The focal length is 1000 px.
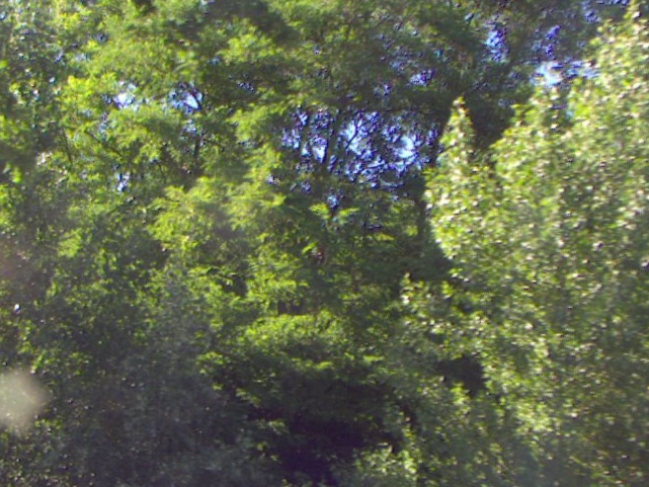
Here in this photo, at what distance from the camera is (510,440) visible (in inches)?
397

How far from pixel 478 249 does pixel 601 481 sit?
2.77m

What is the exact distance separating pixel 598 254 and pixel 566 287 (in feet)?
1.38

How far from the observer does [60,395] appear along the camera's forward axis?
10.4 metres

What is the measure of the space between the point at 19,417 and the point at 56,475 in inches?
31.1

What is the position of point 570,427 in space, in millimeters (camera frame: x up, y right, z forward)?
(-1762, 2363, 10266)

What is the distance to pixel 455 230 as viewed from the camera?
1178cm

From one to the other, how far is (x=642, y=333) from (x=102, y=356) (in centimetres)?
567

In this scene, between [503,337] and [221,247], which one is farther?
[221,247]

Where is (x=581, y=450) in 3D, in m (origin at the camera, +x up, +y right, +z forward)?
(-1.96, 2.45, 10.16)

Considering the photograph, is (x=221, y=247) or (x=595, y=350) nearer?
(x=595, y=350)

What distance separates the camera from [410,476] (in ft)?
40.7

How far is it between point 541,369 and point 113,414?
4.69 metres

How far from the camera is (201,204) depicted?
1513 centimetres

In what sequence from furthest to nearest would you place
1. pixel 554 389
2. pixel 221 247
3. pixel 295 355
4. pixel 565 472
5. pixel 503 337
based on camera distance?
pixel 221 247 > pixel 295 355 > pixel 554 389 > pixel 503 337 > pixel 565 472

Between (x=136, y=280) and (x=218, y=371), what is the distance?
298 cm

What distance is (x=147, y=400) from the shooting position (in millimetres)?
10243

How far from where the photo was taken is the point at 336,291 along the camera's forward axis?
48.6 ft

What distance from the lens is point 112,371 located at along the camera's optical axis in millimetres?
11210

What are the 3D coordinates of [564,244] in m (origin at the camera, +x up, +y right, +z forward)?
(-0.05, 2.20, 10.18)

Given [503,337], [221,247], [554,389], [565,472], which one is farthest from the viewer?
[221,247]

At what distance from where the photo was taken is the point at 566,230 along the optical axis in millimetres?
10245

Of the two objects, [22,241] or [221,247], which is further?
[221,247]
